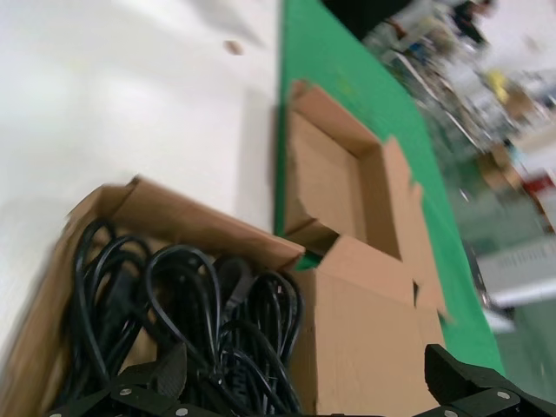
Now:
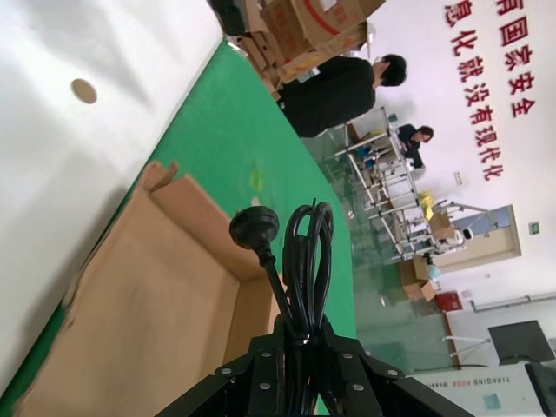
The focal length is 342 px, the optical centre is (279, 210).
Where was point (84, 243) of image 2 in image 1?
[272, 141]
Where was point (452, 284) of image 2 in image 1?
[537, 162]
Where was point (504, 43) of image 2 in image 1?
out of view
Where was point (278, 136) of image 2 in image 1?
[347, 47]
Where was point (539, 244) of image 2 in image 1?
out of view
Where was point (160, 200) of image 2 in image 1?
[298, 108]
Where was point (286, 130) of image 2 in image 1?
[350, 41]
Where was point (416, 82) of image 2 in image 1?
out of view
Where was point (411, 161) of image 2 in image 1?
[471, 41]
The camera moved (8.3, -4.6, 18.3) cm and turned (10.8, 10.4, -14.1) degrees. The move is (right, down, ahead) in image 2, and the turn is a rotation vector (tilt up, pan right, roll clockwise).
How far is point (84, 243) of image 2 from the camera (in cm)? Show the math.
In image 1: (272, 141)
Lens distortion: small
With the camera's turn undone = (272, 141) rotated by (-10.8, -10.4, 14.1) degrees = (219, 198)
Disparity in x = 219 − 84 = 135 px
Pixels from centre = 219 − 279 = -60 px
Depth = (focal length × move right − pixels from centre × move ahead) ÷ disparity = (342 × 8.3 − (-60) × 18.3) ÷ 135 = (2838.6 − (-1098)) ÷ 135 = 3936.6 ÷ 135 = 29.2 cm
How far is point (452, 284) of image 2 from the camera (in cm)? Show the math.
In image 1: (537, 162)
Lens distortion: small
With the camera's turn undone = (537, 162) rotated by (-10.8, -10.4, 14.1) degrees = (448, 279)
Disparity in y = 279 − 284 = -5 px, too small to triangulate
Depth by eye ≈ 658.0 cm
